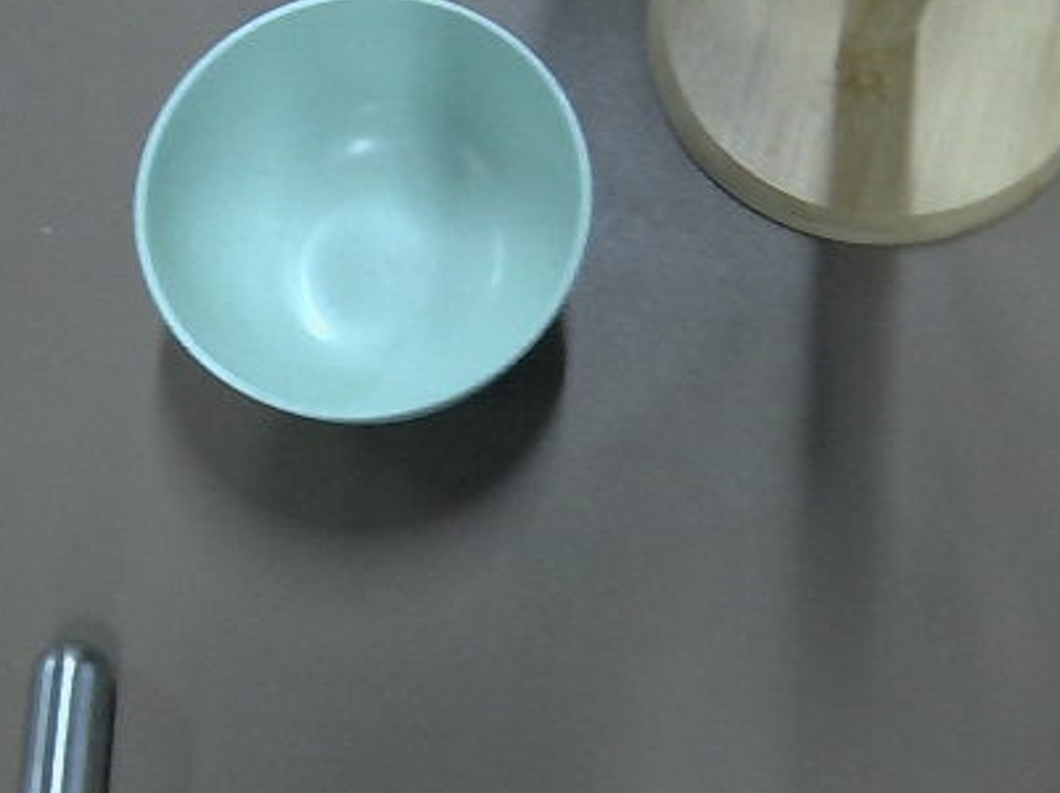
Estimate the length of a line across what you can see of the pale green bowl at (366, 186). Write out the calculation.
Real size ≈ 13.3 cm
Edges: (136, 206), (588, 206)
Apparent size = 588 - 136 = 452 px
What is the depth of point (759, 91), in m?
0.401
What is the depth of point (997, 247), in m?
0.394
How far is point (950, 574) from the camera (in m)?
0.375
